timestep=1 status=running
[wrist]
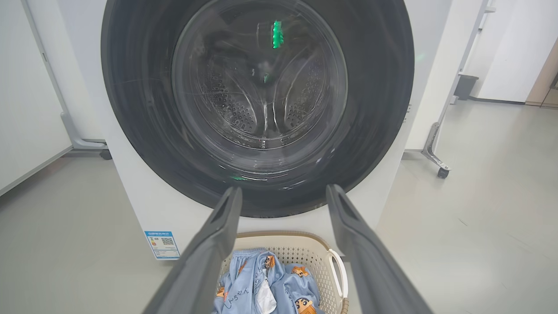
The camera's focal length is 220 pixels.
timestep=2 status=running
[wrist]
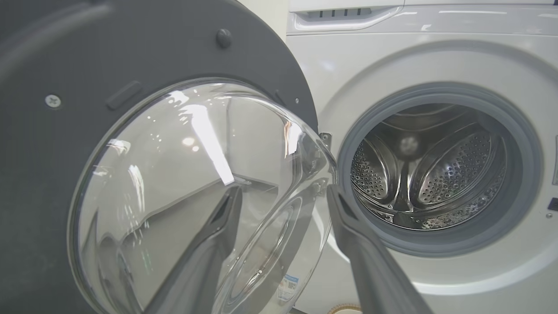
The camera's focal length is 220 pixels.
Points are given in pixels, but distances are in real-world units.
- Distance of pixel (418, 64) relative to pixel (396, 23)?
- approx. 72 millimetres
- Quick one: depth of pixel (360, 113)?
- approx. 399 millimetres
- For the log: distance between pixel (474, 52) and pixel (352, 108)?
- approx. 189 millimetres
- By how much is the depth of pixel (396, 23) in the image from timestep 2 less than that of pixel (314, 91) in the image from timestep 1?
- 79 millimetres
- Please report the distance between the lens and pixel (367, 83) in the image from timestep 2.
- approx. 381 millimetres
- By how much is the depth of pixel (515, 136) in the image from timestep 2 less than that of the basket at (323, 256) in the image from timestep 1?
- 156 millimetres
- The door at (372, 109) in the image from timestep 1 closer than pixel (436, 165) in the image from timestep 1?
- yes
